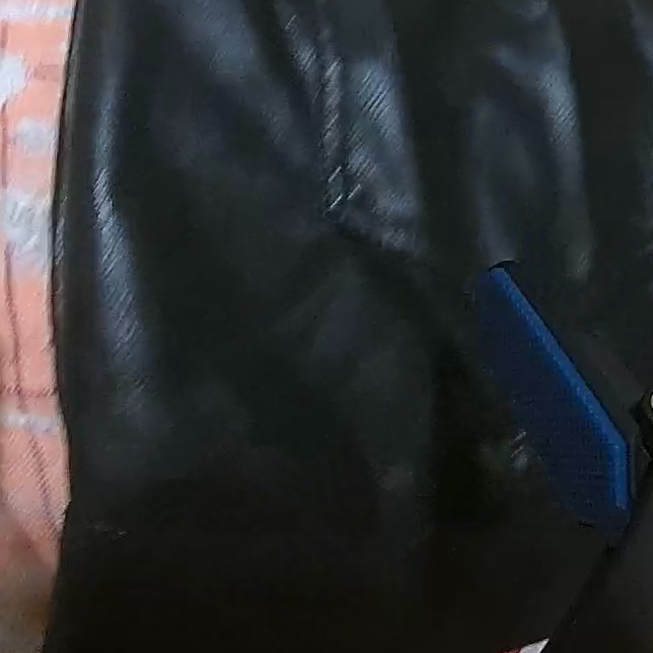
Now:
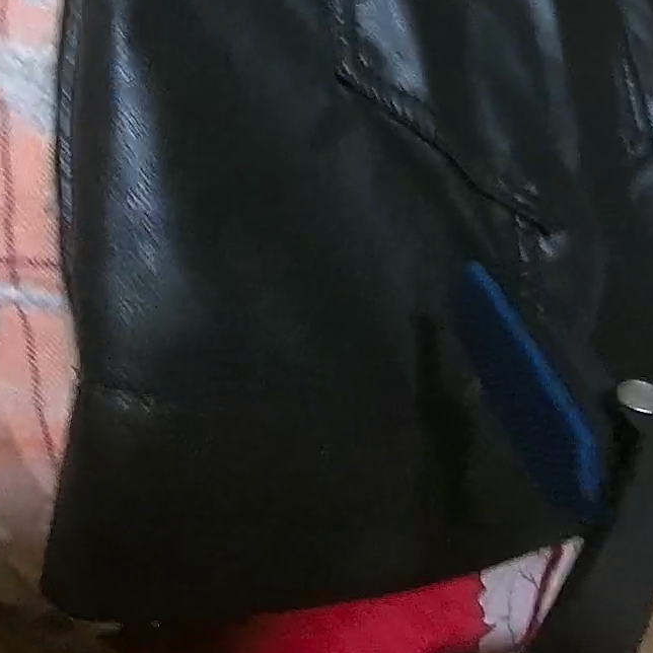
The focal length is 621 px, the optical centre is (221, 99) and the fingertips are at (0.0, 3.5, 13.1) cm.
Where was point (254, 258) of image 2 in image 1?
[233, 401]
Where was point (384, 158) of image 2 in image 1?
[371, 296]
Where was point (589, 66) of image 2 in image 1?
[608, 151]
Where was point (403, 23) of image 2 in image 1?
[397, 144]
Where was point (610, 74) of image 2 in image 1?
[634, 157]
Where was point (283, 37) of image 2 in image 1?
[268, 177]
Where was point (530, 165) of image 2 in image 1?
[535, 280]
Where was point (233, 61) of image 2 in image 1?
[216, 207]
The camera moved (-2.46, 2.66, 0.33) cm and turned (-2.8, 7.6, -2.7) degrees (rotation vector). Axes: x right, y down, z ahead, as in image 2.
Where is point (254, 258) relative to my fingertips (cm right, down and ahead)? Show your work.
Match in image 1: (233, 401)
Lens distortion: significant, but it mostly cancels in the depth
Without the rotation = (233, 401) rotated by (2.8, -7.6, 2.7) degrees = (138, 365)
Shift in x = 138 - 254 = -116 px
Pixels from centre = 138 - 221 = -83 px
Depth = (focal length * move right - pixels from centre * move ahead) / shift = (621 * (-2.46) - (-83) * 0.33) / (-116) = (-1527.66 - (-27.39)) / (-116) = -1500.27 / (-116) = 12.9 cm
Right of the camera = (x - centre x) * depth / focal length = (254 - 221) * 12.9 / 621 = 0.7 cm
Down from the camera = (y - centre y) * depth / focal length = (258 - 99) * 12.9 / 621 = 3.3 cm
Offset = (right, down, depth) - fingertips = (0.7, 3.3, 12.9) - (0.0, 3.5, 13.1) = (0.7, -0.2, -0.2) cm
Between the fingers? yes
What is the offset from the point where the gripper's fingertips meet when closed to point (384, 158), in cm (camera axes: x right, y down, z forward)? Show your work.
Match in image 1: (371, 296)
Lens distortion: significant, but it mostly cancels in the depth
Without the rotation = (371, 296) rotated by (2.8, -7.6, 2.7) degrees = (276, 264)
Shift in x = 276 - 384 = -108 px
Pixels from centre = 276 - 221 = 55 px
Depth = (focal length * move right - pixels from centre * move ahead) / shift = (621 * (-2.46) - 55 * 0.33) / (-108) = (-1527.66 - 18.15) / (-108) = -1545.81 / (-108) = 14.3 cm
Right of the camera = (x - centre x) * depth / focal length = (384 - 221) * 14.3 / 621 = 3.8 cm
Down from the camera = (y - centre y) * depth / focal length = (158 - 99) * 14.3 / 621 = 1.4 cm
Offset = (right, down, depth) - fingertips = (3.8, 1.4, 14.3) - (0.0, 3.5, 13.1) = (3.8, -2.1, 1.2) cm
Between the fingers? no
